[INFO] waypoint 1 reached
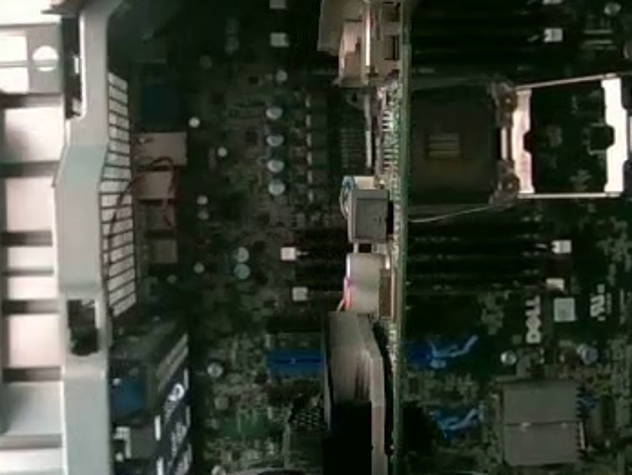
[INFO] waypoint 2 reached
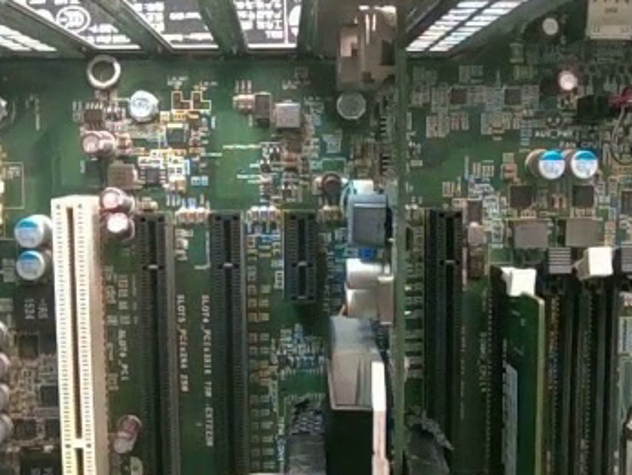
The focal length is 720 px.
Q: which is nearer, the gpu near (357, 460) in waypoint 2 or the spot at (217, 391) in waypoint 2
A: the gpu near (357, 460) in waypoint 2
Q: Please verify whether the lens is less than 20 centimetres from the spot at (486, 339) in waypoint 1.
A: no
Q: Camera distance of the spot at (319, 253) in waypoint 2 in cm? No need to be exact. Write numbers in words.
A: twenty-one centimetres
